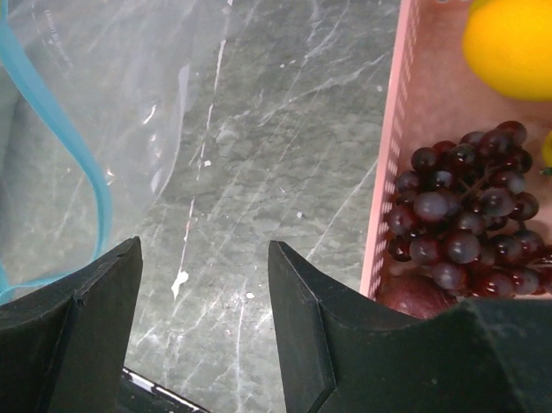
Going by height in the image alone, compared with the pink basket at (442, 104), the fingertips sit lower.
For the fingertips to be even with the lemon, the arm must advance 6in.
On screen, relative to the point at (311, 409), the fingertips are higher.
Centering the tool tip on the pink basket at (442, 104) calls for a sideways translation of 7in to the right.
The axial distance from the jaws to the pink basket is 7in.
